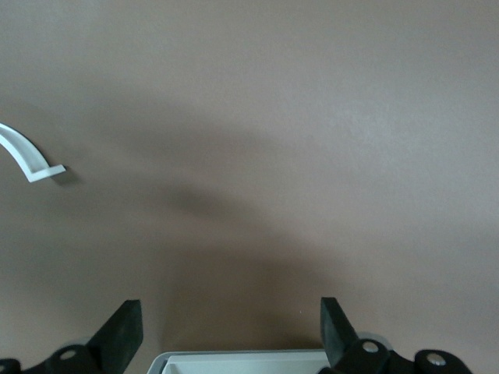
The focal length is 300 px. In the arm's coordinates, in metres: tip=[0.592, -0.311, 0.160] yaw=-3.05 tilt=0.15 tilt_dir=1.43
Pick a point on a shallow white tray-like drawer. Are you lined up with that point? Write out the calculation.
Shallow white tray-like drawer: at (270, 361)
Where the gripper would land: (247, 212)
Offset right in the picture ~ 0.024 m
Offset up in the picture ~ -0.172 m
Picture right, in the arm's axes = (cos(yaw), sin(yaw)) = (cos(-3.05), sin(-3.05)) = (-0.996, -0.091)
Picture up, in the arm's axes = (-sin(yaw), cos(yaw)) = (0.091, -0.996)
Move = offset right * picture right + offset up * picture up = 0.024 * (-0.996, -0.091) + (-0.172) * (0.091, -0.996) = (-0.040, 0.169) m
Target = tip + move = (0.592, -0.311) + (-0.040, 0.169) = (0.552, -0.142) m
Length of the move = sqrt((-0.040)**2 + 0.169**2) = 0.174 m
Lined up (within 0.02 m)? 0.174 >= 0.02, so no
